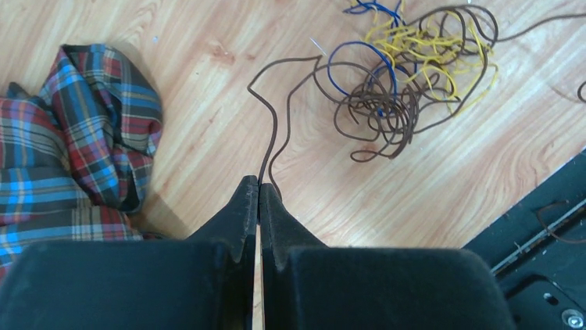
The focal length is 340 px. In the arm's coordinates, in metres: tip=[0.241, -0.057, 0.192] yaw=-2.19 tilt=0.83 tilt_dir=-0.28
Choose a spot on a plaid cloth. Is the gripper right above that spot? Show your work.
Plaid cloth: at (37, 161)
Going straight down, the gripper lands at: (326, 148)
Gap right in the picture: about -0.248 m
Gap up in the picture: about -0.016 m
Picture right, in the arm's axes = (cos(yaw), sin(yaw)) = (cos(-2.19), sin(-2.19)) = (-0.580, -0.814)
Picture up, in the arm's axes = (-sin(yaw), cos(yaw)) = (0.814, -0.580)
Move = gap right * picture right + gap up * picture up = -0.248 * (-0.580, -0.814) + (-0.016) * (0.814, -0.580) = (0.131, 0.211) m
Target = tip + move = (0.241, -0.057) + (0.131, 0.211) = (0.372, 0.154) m
Length of the move = sqrt(0.131^2 + 0.211^2) = 0.248 m
Lined up (within 0.02 m)? 0.248 >= 0.02, so no
